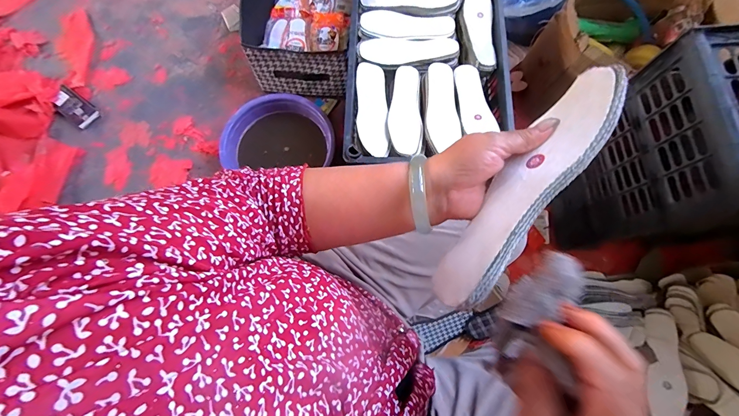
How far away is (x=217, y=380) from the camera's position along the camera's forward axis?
6.96 inches

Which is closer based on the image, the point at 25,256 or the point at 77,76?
the point at 25,256

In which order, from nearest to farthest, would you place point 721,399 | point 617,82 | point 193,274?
point 193,274
point 617,82
point 721,399

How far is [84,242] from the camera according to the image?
0.163 m

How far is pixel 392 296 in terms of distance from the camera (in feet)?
1.457

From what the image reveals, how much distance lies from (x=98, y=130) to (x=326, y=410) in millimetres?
1224

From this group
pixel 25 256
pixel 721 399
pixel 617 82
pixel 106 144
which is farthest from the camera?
pixel 106 144

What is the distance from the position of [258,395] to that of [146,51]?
1.326 meters

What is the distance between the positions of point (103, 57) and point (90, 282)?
131.6cm

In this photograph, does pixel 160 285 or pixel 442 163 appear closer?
pixel 160 285

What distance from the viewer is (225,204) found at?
0.285m

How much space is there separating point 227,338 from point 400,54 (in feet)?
2.424

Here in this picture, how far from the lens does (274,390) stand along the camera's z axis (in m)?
0.192

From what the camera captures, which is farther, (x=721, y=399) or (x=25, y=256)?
(x=721, y=399)

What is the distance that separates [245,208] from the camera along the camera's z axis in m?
0.300

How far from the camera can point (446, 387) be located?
439mm

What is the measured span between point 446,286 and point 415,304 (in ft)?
0.677

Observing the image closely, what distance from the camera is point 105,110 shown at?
104.0 cm

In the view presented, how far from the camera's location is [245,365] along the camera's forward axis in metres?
0.192

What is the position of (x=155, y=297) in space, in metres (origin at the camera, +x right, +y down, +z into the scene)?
(-0.118, 0.049, 0.179)

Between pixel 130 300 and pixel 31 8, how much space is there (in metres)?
1.724

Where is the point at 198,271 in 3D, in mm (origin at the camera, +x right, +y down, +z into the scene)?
(-112, 42, 214)

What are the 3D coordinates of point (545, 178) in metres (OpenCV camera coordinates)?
(0.139, -0.023, 0.256)
